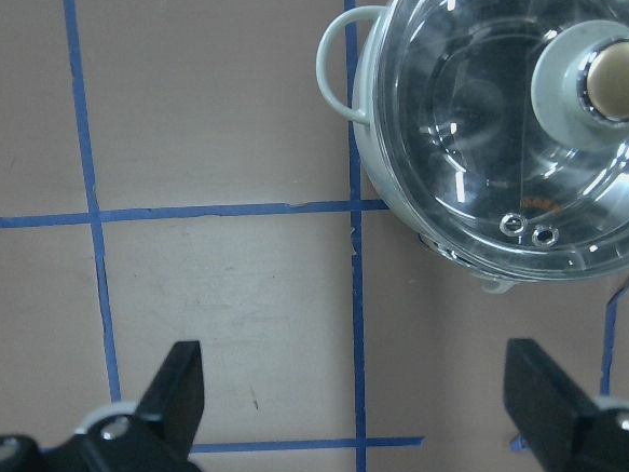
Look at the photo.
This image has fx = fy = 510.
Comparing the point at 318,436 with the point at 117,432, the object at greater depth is the point at 318,436.
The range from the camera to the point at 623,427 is 4 in.
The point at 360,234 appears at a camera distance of 18 in.
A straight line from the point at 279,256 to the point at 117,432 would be 14 in long.
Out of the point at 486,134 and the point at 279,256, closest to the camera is the point at 486,134.
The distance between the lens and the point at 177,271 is 18 in.
